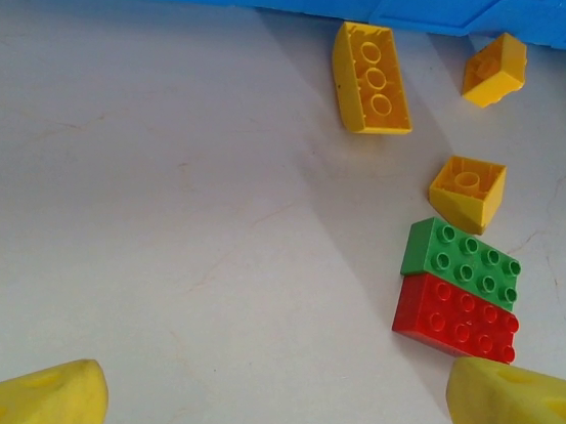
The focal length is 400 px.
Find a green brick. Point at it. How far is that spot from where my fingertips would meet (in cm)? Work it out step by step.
Where the fingertips would meet: pixel (276, 379), depth ≈ 9.4 cm
Green brick: pixel (440, 250), depth ≈ 21.2 cm
Forward = object depth - fingertip depth = 21.2 - 9.4 = 11.8 cm
Right of the fingertips ≈ 8.9 cm
Down from the fingertips ≈ -2.4 cm
Total distance = sqrt(forward^2 + right^2 + down^2) = sqrt(11.8^2 + 8.9^2 + (-2.4)^2) = 15.0 cm
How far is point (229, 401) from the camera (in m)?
0.178
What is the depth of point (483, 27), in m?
0.246
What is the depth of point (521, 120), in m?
0.287
